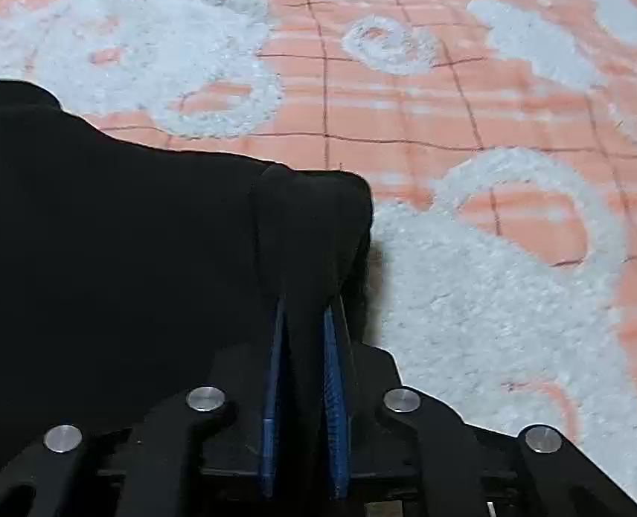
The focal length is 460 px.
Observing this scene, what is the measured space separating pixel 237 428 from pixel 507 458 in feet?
0.158

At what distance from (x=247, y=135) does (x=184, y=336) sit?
134 mm

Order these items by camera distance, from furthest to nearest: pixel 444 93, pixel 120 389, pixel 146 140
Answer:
1. pixel 444 93
2. pixel 146 140
3. pixel 120 389

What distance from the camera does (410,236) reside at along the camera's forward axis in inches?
7.42

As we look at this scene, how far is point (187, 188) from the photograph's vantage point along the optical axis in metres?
0.133

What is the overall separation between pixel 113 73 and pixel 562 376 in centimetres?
29.5

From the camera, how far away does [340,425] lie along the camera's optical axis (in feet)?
0.252

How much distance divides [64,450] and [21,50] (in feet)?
1.144

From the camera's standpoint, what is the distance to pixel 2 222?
12.6cm

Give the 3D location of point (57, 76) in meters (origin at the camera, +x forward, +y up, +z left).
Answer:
(0.256, 0.119, 0.177)

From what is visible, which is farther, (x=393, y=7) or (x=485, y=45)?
(x=393, y=7)

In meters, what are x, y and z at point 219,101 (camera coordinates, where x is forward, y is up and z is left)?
(0.238, 0.086, 0.055)

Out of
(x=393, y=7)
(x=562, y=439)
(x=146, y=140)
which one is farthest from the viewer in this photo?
(x=393, y=7)

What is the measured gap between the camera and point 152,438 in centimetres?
6.7

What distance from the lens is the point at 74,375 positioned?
4.44 inches

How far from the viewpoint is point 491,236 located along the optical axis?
0.620ft

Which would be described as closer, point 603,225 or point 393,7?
point 603,225

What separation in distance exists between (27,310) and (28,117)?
0.088 meters

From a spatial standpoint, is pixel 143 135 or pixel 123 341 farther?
pixel 143 135

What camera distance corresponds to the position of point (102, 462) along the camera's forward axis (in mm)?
68

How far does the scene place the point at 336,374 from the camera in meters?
0.090

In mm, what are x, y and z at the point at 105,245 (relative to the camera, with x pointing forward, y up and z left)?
(126, 3, 63)

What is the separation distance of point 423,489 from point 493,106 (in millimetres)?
234
